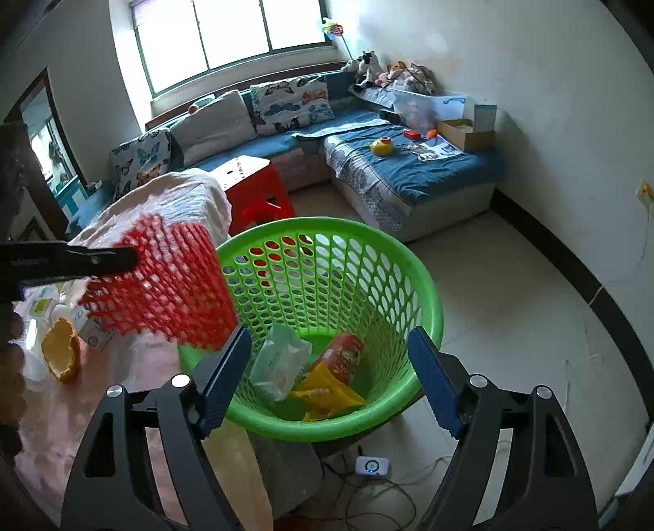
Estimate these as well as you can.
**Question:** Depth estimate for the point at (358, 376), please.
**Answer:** Depth: 38.2 centimeters.

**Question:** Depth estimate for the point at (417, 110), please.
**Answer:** Depth: 116.3 centimeters.

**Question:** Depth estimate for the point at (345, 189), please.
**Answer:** Depth: 135.2 centimeters.

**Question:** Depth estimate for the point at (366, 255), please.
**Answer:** Depth: 32.9 centimeters.

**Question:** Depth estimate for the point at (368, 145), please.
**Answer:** Depth: 115.4 centimeters.

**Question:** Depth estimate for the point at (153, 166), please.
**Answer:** Depth: 144.0 centimeters.

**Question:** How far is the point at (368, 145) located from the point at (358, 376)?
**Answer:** It's about 110.3 centimeters.

